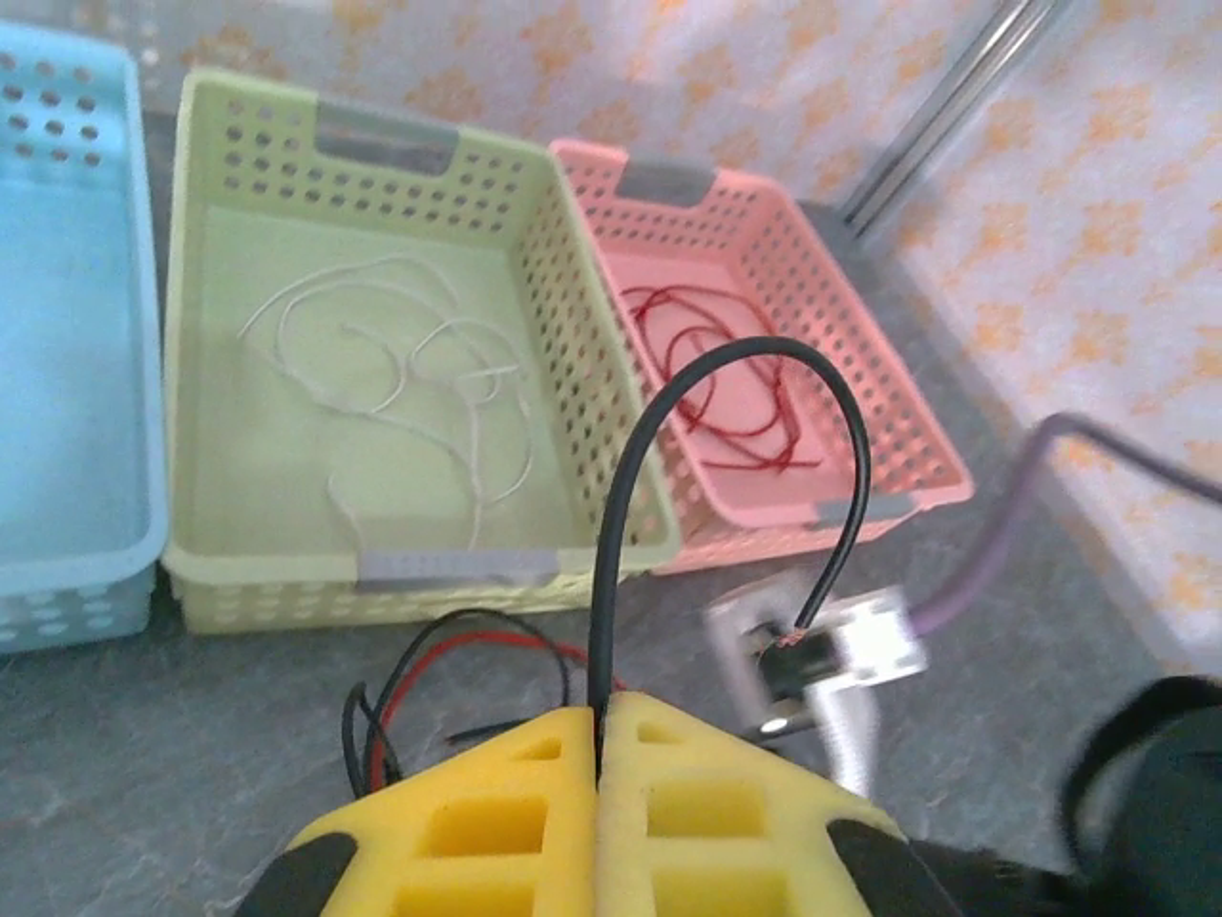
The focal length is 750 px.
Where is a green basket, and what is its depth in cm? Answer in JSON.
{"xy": [382, 134], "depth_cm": 43.5}
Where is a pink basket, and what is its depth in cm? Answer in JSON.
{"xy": [669, 184], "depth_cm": 54.9}
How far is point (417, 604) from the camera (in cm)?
33.2
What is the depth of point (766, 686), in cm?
20.0
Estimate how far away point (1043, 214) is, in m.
0.689
